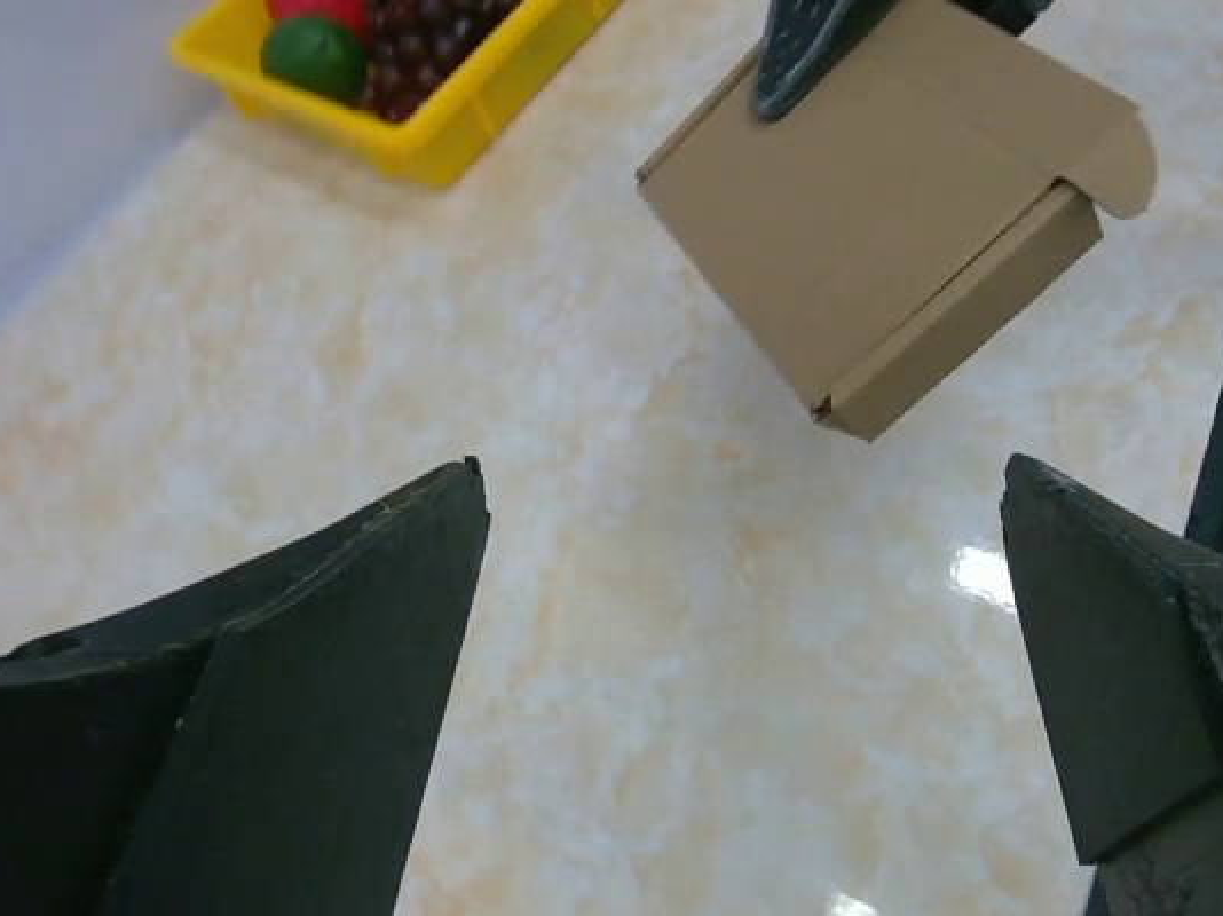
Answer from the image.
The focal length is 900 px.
width of the plain brown cardboard box at (871, 230) in scene = 11 centimeters
the plain brown cardboard box at (871, 230) observed depth = 24 centimeters
